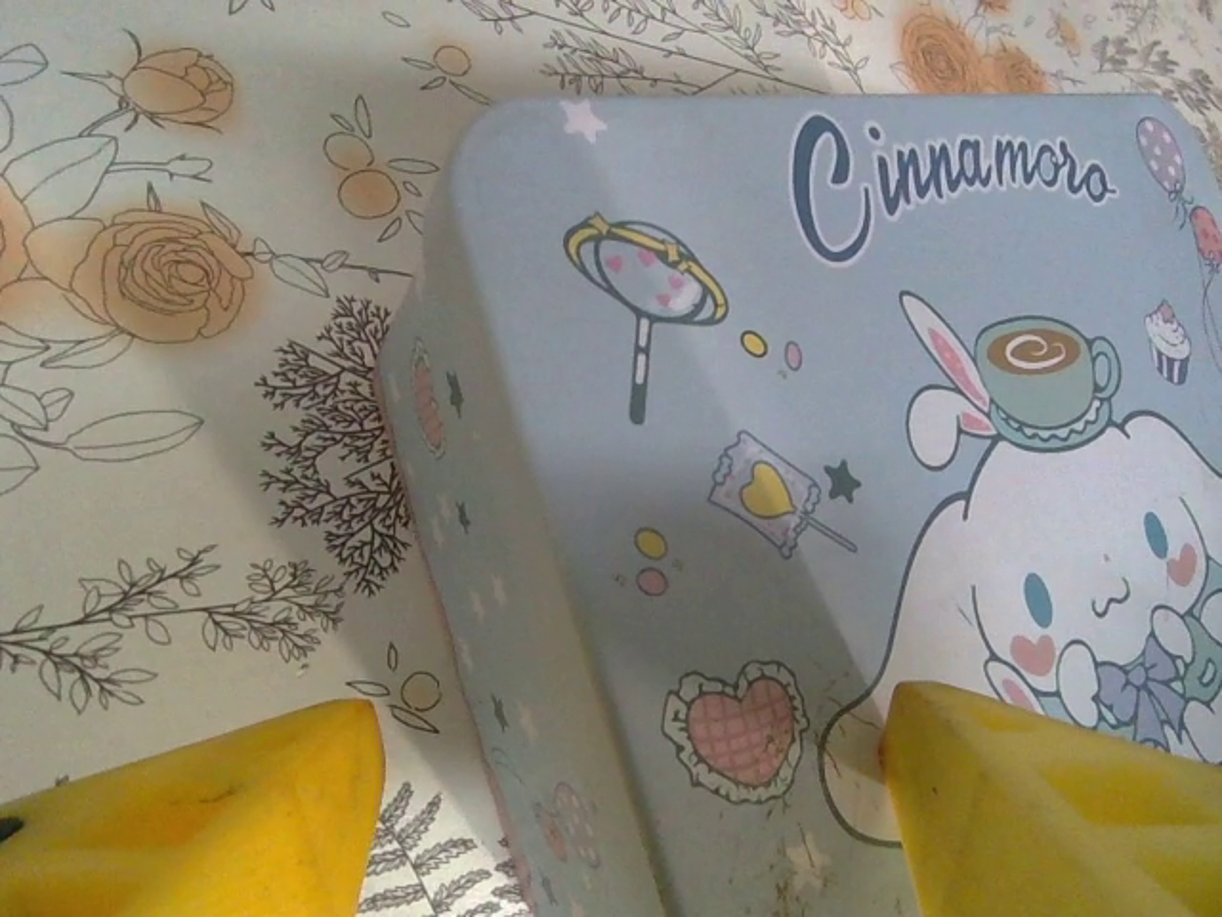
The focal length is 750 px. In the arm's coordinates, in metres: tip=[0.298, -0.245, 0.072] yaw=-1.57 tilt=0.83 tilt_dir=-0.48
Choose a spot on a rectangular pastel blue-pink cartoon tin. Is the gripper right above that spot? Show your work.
Rectangular pastel blue-pink cartoon tin: pixel (799, 405)
Where the gripper would land: (631, 732)
Gap right in the picture: about 0.018 m
Gap up in the picture: about 0.041 m
Picture right, in the arm's axes = (cos(yaw), sin(yaw)) = (cos(-1.57), sin(-1.57)) = (0.001, -1.000)
Picture up, in the arm's axes = (-sin(yaw), cos(yaw)) = (1.000, 0.001)
Move = gap right * picture right + gap up * picture up = 0.018 * (0.001, -1.000) + 0.041 * (1.000, 0.001) = (0.041, -0.018) m
New position = tip + move = (0.298, -0.245) + (0.041, -0.018) = (0.339, -0.263) m
Length of the move = sqrt(0.041^2 + (-0.018)^2) = 0.045 m
Lined up (within 0.02 m)? 0.045 >= 0.02, so no
